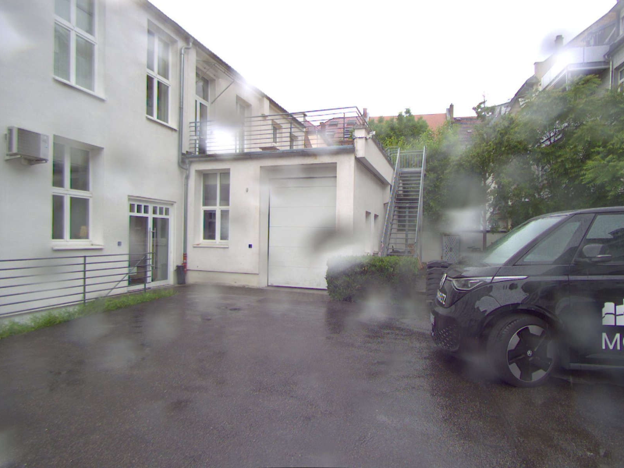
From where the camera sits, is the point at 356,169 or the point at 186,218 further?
the point at 186,218

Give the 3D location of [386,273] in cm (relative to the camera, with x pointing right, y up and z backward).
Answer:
(166, -85, -862)

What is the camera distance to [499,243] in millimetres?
4139

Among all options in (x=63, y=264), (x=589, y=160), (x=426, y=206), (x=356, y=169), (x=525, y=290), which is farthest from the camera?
(x=426, y=206)

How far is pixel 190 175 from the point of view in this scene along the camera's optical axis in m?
12.5

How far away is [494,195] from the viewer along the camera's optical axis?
15364 mm

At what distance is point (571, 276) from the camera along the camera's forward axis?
393 cm

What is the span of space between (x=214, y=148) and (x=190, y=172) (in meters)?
2.57

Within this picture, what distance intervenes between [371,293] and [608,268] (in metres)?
5.15

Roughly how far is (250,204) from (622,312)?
31.3ft

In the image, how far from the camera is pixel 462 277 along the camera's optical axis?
14.7ft

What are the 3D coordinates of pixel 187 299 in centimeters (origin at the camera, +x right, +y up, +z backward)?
(-410, -206, -1250)

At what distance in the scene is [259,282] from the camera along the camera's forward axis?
1208cm

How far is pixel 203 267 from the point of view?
12408 mm

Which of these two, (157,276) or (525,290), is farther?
(157,276)

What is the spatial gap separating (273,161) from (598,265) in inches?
355

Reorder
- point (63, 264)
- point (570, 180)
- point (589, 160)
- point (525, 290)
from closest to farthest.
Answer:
point (525, 290) < point (63, 264) < point (589, 160) < point (570, 180)

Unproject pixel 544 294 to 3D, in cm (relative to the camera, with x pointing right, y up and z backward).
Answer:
(238, -60, -396)

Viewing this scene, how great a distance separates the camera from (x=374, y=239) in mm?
15270

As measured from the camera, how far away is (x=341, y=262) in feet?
29.3

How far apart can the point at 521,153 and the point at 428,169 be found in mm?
5061

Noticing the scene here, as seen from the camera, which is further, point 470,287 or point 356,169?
point 356,169

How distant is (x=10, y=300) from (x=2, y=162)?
2.62 m
